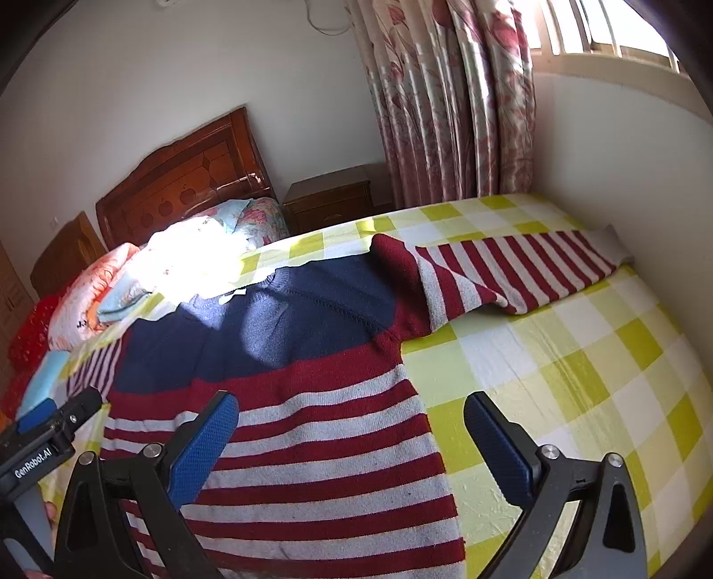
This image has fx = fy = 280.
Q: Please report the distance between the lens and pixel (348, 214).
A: 140.7cm
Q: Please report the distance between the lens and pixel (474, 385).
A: 19.5cm
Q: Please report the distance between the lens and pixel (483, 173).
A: 41.0cm
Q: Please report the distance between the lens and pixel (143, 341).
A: 33.5cm
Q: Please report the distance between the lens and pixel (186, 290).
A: 43.5cm
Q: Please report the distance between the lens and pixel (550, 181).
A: 35.9cm
